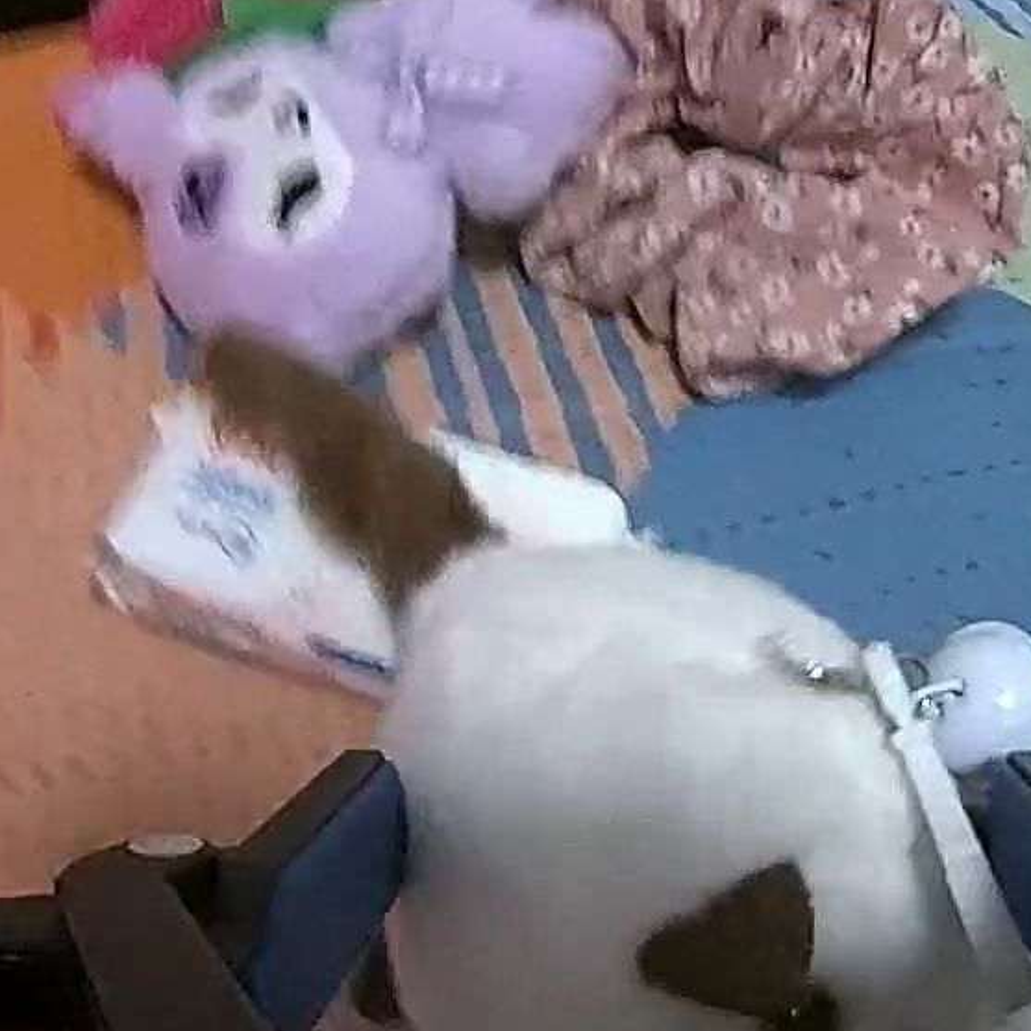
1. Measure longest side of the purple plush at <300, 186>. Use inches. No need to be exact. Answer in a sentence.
The true length of the purple plush at <300, 186>, not its pixel size, is 4in.
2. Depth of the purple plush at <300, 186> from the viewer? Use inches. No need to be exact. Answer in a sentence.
Seen from the camera, the purple plush at <300, 186> lies at a depth of 10in.
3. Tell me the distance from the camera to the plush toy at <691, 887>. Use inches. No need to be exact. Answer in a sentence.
The camera is separated from the plush toy at <691, 887> by 5in.
